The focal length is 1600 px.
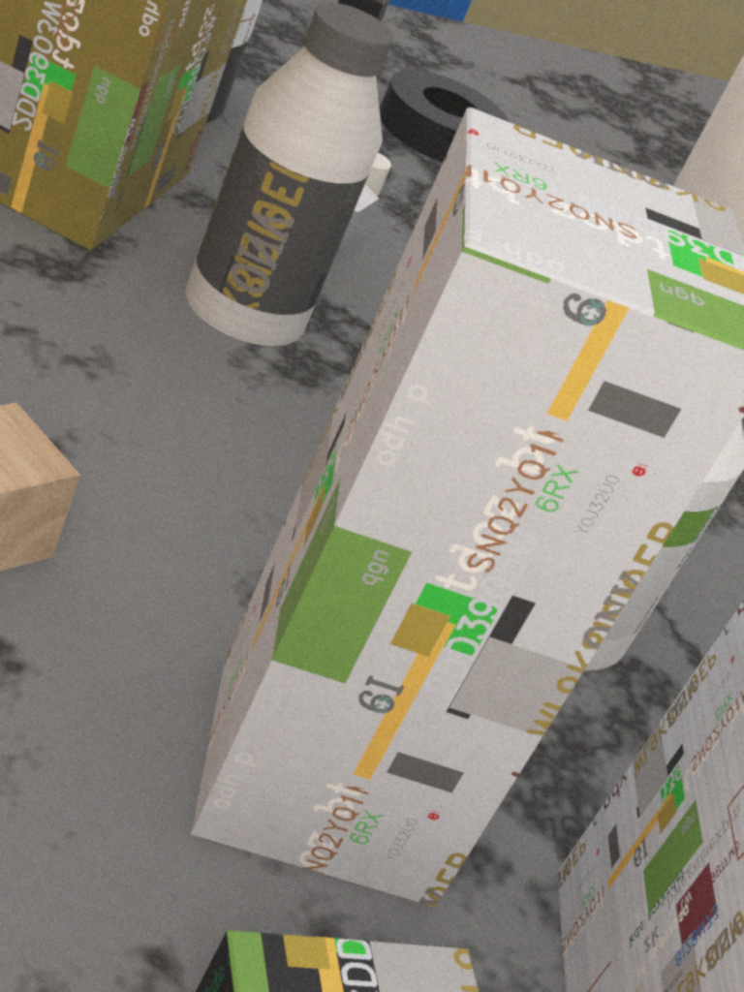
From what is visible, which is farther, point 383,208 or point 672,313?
point 383,208

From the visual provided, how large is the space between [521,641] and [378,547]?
4.3 cm

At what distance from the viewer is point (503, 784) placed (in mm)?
408

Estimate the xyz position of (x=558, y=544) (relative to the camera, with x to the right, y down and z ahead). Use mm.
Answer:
(42, 11, 362)

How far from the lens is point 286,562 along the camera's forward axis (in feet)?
1.382

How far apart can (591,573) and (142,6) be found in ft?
1.041

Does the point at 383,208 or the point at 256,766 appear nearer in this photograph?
the point at 256,766

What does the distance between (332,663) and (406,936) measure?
0.089m

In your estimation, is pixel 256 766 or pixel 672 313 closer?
pixel 672 313

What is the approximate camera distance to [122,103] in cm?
59.9

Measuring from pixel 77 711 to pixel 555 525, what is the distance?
0.525ft

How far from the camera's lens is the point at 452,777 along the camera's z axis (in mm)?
408

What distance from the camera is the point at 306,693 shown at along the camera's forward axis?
0.393 m

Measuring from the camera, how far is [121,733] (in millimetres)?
445

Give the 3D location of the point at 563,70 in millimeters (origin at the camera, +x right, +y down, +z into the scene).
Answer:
(121, -270, 1012)

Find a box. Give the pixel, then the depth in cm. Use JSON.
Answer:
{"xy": [476, 508], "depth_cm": 35.8}

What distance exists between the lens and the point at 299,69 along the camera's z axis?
576 mm

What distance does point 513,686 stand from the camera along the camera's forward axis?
38.8 centimetres
